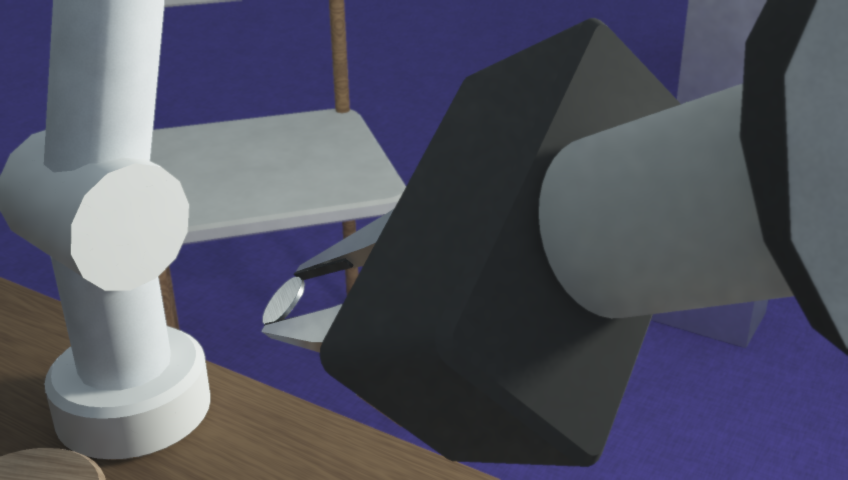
Under 9 in from the camera, the coin @ (x=284, y=300)?
Answer:
no
Compute the depth of the point at (x=212, y=209) in camera coordinates.
Answer:
60.0 in
Quick one: depth of the point at (x=746, y=16)?
Answer:
66.3 in
For the log: distance between the coin @ (x=284, y=300) and the point at (x=567, y=92)?
Answer:
7.1 in
depth check: the point at (x=534, y=345) vs the point at (x=92, y=393), which is farther
Answer:
the point at (x=92, y=393)
Compute the depth of the point at (x=796, y=15) in camera coordinates.
Answer:
6.7 in
Report the depth value at the point at (x=567, y=92).
Answer:
10.1 in
